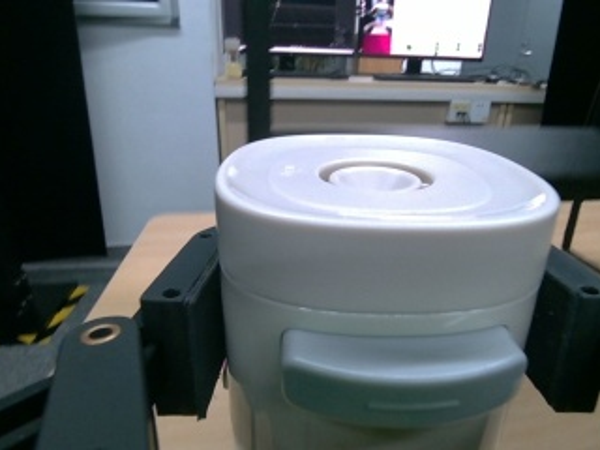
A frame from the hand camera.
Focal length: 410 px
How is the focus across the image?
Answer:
The container in front is fairly clear, while the background looks softer.
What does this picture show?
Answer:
A white, rounded container with a lid sits between two black gripper jaws above a light wooden table in a room with monitors in the background.
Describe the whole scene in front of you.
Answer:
Your two dark gripper jaws are on either side of a white container that has a round recess in its top and a grey-green tab on its front. Behind it are a light wooden table and a counter with screens on it. Black and yellow striped marking is visible on the floor at the left.
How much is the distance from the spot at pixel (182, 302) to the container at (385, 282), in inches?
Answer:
1.4
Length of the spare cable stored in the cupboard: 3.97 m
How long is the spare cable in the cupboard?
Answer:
The spare cable is 3.97 m long.
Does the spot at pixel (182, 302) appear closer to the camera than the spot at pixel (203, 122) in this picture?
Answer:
Yep
